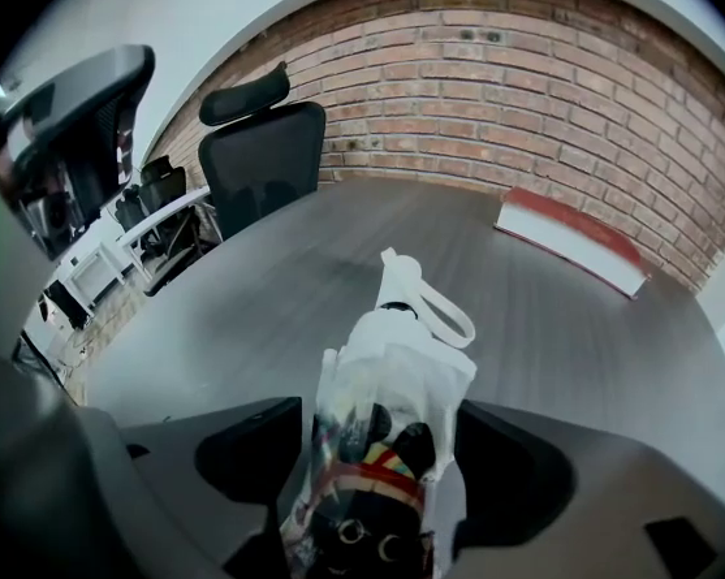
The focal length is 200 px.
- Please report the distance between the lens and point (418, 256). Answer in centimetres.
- About 25.1 centimetres from the camera.
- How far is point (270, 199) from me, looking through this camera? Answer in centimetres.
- Depth: 68.9 centimetres.
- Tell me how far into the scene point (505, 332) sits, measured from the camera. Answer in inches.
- Its depth is about 6.0 inches.
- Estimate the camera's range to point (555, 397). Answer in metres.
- Estimated at 0.100 metres.
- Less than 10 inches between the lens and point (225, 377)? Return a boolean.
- true
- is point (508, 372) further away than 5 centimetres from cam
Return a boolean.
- true
